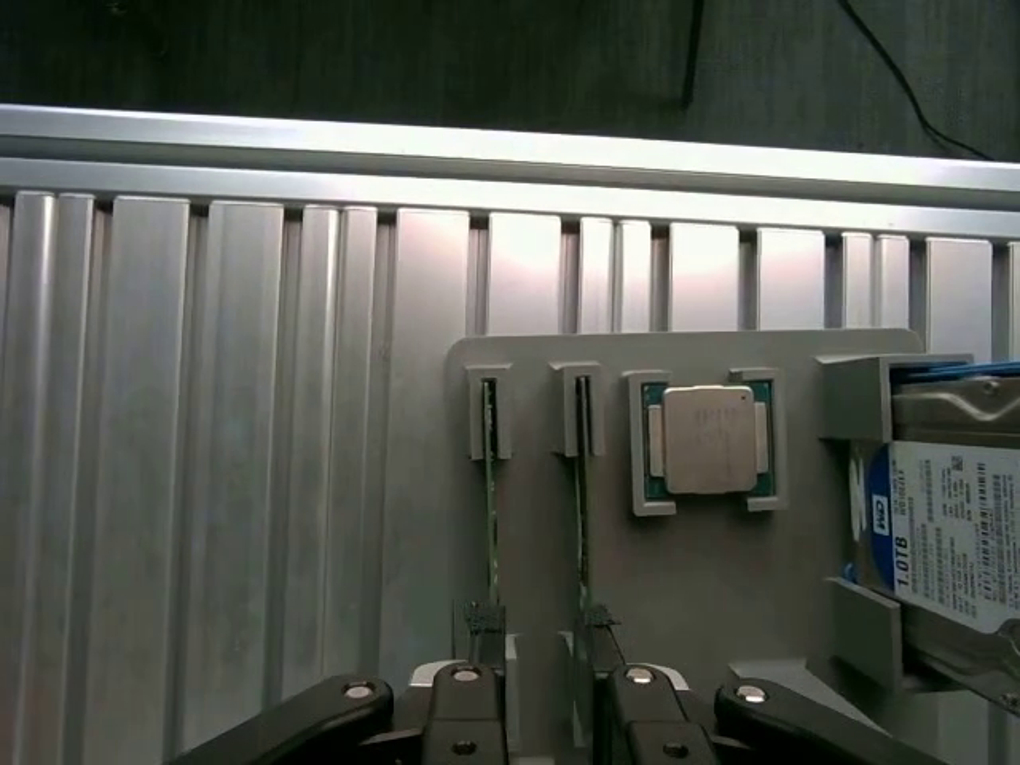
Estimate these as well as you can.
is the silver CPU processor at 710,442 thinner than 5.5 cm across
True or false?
true
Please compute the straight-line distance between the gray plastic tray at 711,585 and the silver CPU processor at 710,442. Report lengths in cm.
6.3
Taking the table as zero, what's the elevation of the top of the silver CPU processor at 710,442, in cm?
2.2
